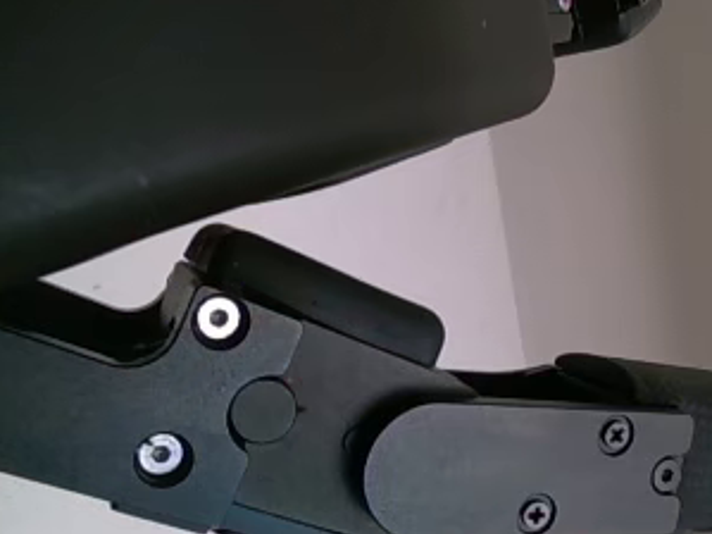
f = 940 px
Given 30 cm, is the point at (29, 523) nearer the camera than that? yes
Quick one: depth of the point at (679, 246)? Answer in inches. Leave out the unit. 20.0
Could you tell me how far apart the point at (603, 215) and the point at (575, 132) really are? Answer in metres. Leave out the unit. 0.050
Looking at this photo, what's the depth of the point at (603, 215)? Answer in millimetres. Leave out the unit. 523
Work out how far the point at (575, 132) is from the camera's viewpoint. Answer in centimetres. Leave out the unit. 51.9
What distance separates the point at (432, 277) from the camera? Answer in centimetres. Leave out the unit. 45.5
